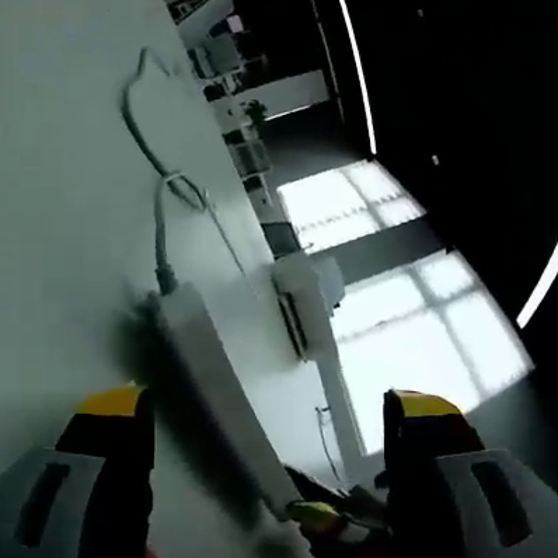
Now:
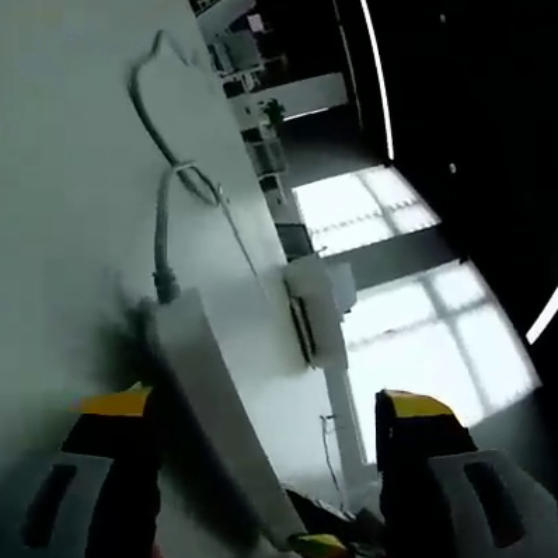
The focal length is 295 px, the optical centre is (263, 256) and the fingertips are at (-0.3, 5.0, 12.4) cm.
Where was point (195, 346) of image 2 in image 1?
[199, 333]
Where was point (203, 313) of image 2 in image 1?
[203, 303]
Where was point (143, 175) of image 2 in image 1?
[138, 179]
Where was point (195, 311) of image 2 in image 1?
[195, 301]
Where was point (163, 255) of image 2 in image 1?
[163, 252]
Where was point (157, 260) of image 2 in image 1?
[158, 256]
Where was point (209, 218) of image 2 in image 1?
[197, 221]
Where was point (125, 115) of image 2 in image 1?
[117, 131]
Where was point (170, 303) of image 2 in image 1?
[171, 294]
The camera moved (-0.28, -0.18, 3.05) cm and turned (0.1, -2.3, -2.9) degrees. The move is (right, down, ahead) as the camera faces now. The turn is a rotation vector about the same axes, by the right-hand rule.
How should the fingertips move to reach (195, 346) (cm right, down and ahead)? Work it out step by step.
In image 1: (199, 333)
Lens distortion: too large to triangulate
Depth by eye ≈ 12.7 cm
Right of the camera ≈ -3.1 cm
Down from the camera ≈ 4.1 cm
From the fingertips = (right, down, depth) − fingertips = (-3.1, 4.1, 12.7) − (-0.3, 5.0, 12.4) = (-2.8, -0.9, 0.3) cm
Between the fingers? maybe
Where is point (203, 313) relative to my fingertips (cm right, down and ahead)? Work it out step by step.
In image 1: (203, 303)
Lens distortion: small
With the camera's turn undone = (203, 303) rotated by (-0.1, 2.3, 2.9) degrees = (213, 300)
Shift in y = 300 − 313 = -13 px
Pixels from centre = 300 − 256 = 44 px
Depth = (focal length × move down − pixels from centre × move ahead) / shift = (295 × (-0.18) − 44 × 3.05) / (-13) = (-53.1 − 134.2) / (-13) = -187.3 / (-13) = 14.4 cm
Right of the camera = (x − centre x) × depth / focal length = (203 − 263) × 14.4 / 295 = -2.9 cm
Down from the camera = (y − centre y) × depth / focal length = (313 − 256) × 14.4 / 295 = 2.8 cm
From the fingertips = (right, down, depth) − fingertips = (-2.9, 2.8, 14.4) − (-0.3, 5.0, 12.4) = (-2.6, -2.2, 2.0) cm
Between the fingers? no
